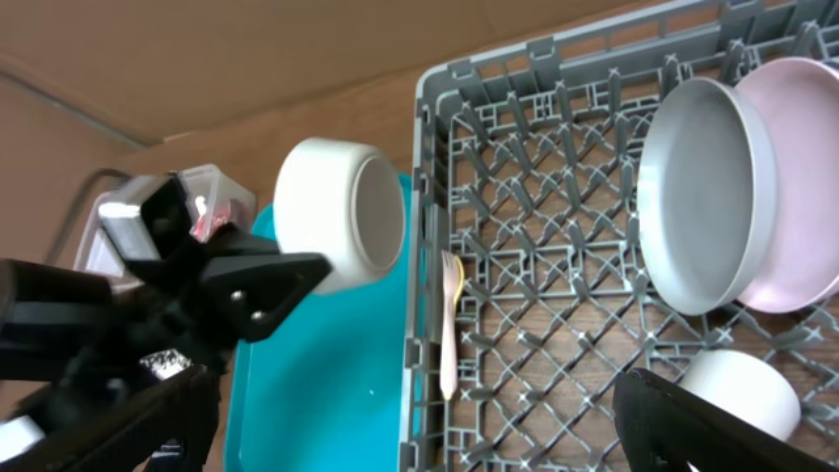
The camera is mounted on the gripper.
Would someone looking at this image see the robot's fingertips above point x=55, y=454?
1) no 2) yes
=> 2
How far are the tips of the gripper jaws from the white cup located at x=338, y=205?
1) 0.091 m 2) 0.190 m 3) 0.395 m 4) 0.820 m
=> 2
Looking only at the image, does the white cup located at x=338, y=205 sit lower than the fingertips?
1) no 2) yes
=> 1
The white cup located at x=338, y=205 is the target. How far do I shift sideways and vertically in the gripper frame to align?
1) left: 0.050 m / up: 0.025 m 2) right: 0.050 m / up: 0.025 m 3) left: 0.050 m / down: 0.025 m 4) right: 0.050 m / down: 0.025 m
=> 3
